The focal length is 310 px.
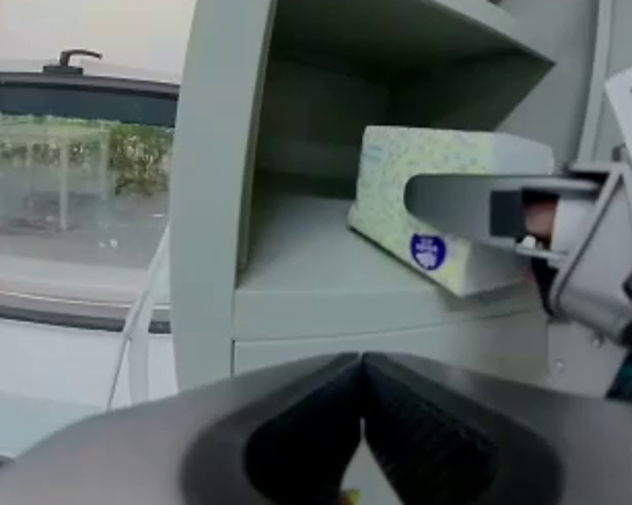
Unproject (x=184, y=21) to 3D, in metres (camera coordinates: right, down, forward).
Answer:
(-0.356, -0.574, 0.639)

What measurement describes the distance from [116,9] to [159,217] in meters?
0.592

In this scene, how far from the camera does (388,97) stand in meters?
0.506

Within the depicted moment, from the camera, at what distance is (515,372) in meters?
0.245

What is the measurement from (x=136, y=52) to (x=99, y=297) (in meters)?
0.712

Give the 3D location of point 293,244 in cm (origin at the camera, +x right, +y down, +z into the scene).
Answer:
(-1.6, -0.6, 21.7)

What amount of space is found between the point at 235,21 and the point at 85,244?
40.66 inches

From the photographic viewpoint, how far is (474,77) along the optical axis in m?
0.309

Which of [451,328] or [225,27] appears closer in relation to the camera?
[225,27]

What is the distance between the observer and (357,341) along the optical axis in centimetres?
17.9

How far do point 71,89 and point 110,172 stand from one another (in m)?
0.251

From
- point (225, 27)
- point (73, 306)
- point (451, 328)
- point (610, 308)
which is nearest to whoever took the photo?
point (610, 308)

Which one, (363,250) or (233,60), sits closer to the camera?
(233,60)

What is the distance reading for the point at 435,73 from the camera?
1.243ft

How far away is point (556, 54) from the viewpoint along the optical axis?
0.657 ft

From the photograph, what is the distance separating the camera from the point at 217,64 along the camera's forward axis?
0.109 meters

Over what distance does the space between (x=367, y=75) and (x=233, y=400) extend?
1.754ft

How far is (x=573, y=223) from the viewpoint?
0.096 m

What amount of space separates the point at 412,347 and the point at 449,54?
0.311 m

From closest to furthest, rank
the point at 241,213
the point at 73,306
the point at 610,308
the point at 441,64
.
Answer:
the point at 610,308 → the point at 241,213 → the point at 441,64 → the point at 73,306

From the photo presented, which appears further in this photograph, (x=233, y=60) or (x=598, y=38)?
(x=598, y=38)

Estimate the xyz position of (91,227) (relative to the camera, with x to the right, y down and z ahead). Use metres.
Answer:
(-0.688, -0.055, 0.859)

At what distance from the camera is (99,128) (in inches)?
28.63
